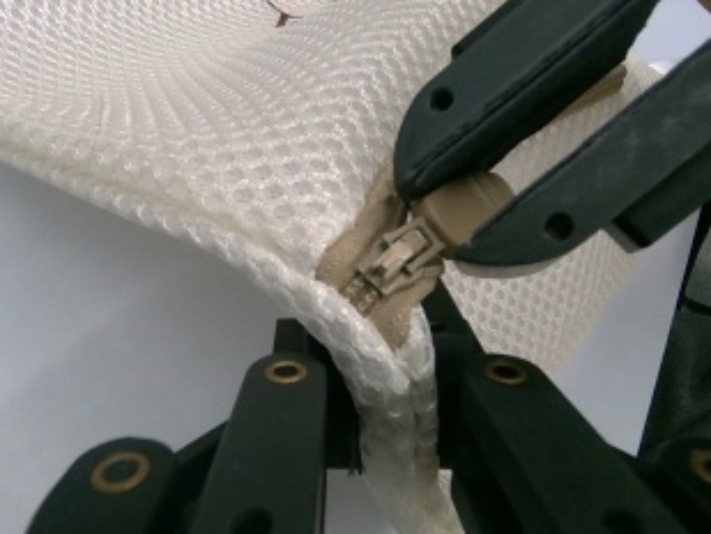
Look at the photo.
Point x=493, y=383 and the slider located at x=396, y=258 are 2 cm apart.
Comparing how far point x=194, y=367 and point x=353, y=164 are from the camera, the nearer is point x=353, y=164.
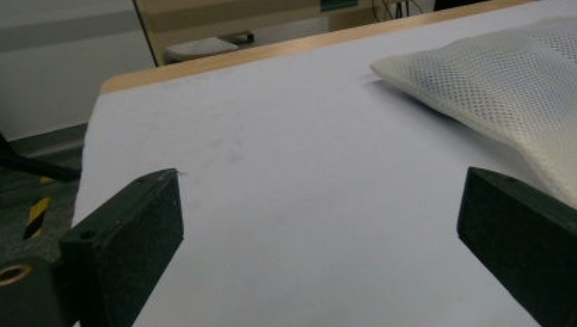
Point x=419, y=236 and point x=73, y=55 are 184 cm apart.
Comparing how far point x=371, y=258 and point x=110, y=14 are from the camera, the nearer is point x=371, y=258.
